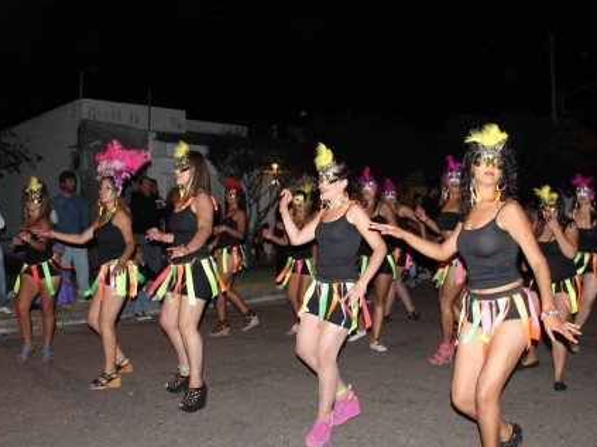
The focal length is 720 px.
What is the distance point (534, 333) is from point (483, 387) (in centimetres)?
49

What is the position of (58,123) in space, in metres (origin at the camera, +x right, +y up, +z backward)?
(-8.58, 3.59, -26.32)

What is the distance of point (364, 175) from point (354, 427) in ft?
12.6

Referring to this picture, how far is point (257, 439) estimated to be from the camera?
205 inches

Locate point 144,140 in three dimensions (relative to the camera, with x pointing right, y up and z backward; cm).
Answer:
(-510, 276, -2428)

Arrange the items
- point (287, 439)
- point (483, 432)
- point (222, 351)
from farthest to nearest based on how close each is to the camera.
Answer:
point (222, 351)
point (287, 439)
point (483, 432)

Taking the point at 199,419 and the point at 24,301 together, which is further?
the point at 24,301

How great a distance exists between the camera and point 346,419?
5.50 m

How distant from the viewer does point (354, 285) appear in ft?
16.7

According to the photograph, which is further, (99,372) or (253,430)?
(99,372)

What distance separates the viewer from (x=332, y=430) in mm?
5374

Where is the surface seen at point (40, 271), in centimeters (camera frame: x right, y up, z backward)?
(-256, -48, -731)

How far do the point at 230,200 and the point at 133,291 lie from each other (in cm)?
303

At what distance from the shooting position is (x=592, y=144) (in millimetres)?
27787

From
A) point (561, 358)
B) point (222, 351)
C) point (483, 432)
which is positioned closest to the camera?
point (483, 432)

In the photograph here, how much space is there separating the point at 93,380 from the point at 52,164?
21.0 metres

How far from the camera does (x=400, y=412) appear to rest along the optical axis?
5802 millimetres

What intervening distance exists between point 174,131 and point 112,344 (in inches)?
860

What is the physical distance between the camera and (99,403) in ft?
20.0

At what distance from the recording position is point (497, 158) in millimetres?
4381

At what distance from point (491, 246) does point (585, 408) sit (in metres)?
2.47

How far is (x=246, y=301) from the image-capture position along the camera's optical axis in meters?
12.4

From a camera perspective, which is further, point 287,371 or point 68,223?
point 68,223
